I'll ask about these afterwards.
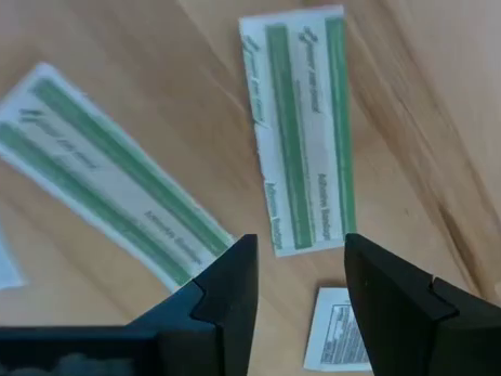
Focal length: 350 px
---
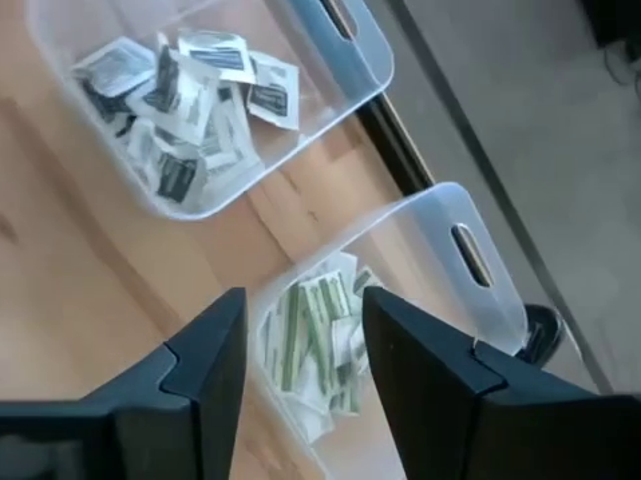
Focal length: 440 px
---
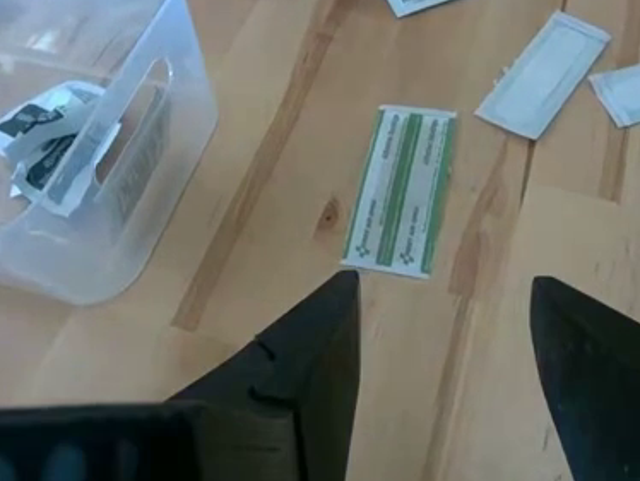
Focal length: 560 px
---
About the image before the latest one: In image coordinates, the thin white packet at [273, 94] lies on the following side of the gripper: left.
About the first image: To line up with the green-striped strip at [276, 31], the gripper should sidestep left.
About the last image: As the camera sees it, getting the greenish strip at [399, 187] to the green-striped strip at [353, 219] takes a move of 2.1 cm left, 1.5 cm down and 0.8 cm back.
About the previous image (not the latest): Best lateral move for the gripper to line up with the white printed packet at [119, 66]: left.
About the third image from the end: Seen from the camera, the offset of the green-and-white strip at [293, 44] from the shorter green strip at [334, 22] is 1.3 cm left, 0.7 cm down and 0.1 cm forward.
